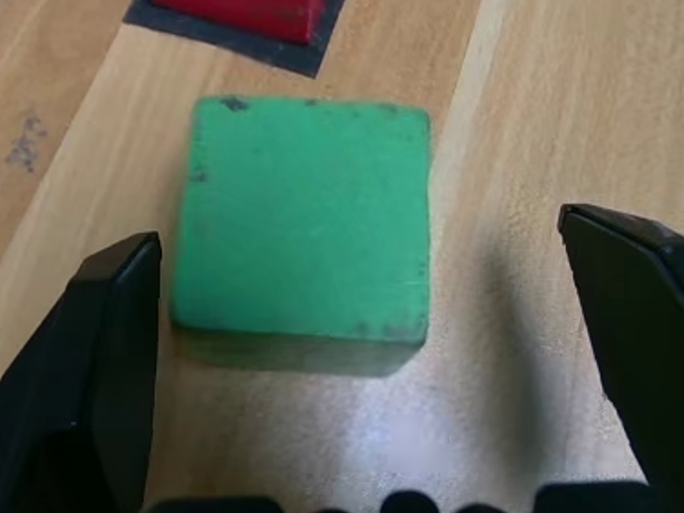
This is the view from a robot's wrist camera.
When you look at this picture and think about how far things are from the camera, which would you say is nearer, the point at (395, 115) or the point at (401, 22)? The point at (395, 115)
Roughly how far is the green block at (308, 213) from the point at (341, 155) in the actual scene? Around 0.012 m
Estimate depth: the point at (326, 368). Around 0.139 m
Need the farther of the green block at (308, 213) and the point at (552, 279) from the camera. The point at (552, 279)
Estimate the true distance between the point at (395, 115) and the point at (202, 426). Around 0.072 m
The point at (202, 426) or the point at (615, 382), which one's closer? The point at (615, 382)
